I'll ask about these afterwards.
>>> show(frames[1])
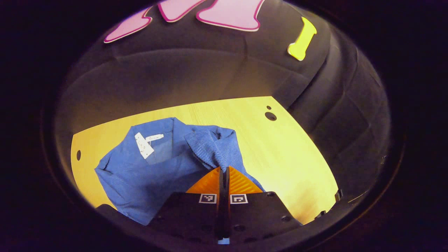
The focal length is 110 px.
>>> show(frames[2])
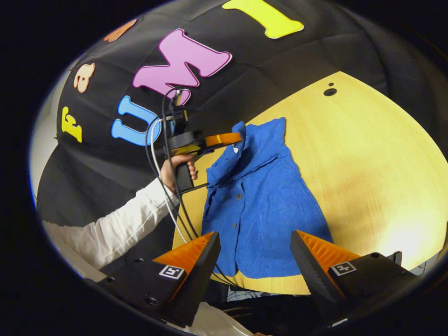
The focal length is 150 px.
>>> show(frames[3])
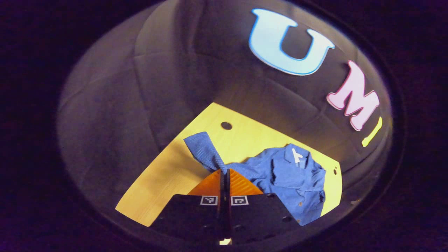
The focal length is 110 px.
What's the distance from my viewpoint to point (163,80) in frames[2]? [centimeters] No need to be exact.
47

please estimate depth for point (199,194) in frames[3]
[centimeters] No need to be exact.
8

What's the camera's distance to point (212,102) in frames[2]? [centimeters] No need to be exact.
59

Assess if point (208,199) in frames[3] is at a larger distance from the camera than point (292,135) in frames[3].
No

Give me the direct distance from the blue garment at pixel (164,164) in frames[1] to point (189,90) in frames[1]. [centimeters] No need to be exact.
28

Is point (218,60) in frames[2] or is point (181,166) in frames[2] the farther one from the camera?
point (218,60) in frames[2]

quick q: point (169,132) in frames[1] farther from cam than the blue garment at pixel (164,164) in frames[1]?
Yes

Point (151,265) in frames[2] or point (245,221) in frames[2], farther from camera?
point (245,221) in frames[2]

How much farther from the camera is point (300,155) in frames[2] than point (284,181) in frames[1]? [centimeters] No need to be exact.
7

